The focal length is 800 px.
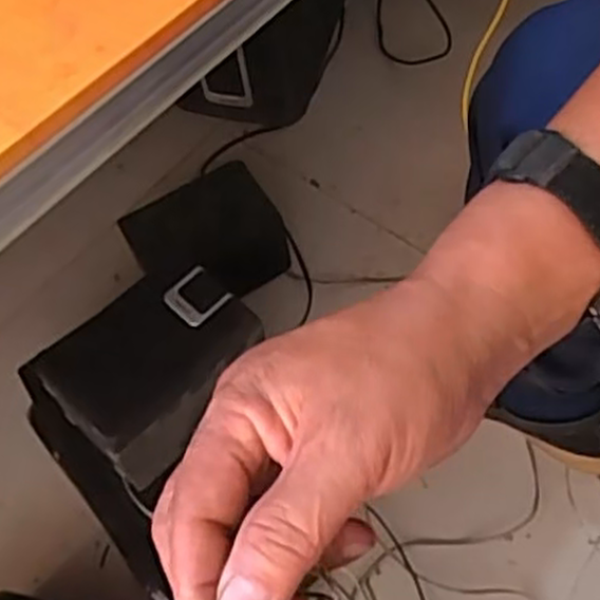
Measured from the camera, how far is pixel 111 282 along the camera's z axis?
0.91 m

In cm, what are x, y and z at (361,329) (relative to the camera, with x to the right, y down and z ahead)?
(2.1, 0.8, 26.5)

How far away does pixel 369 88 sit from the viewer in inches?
38.71

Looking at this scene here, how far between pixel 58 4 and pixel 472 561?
575 mm

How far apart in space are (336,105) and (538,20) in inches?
23.09

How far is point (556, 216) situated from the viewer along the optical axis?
0.28 m

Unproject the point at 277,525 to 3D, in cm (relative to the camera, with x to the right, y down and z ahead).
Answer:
(-0.5, 6.3, 24.5)

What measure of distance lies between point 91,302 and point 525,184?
68.7 cm

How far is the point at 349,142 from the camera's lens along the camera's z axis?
37.79 inches

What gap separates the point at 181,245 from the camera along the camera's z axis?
843mm

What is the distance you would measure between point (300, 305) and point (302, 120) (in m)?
0.23

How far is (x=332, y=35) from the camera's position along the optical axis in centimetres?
98.5

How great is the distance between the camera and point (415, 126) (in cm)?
96.8

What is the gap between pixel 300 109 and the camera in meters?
0.97

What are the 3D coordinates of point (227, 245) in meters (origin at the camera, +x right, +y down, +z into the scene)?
(-0.073, -0.062, 0.855)

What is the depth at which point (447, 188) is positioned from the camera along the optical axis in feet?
3.09
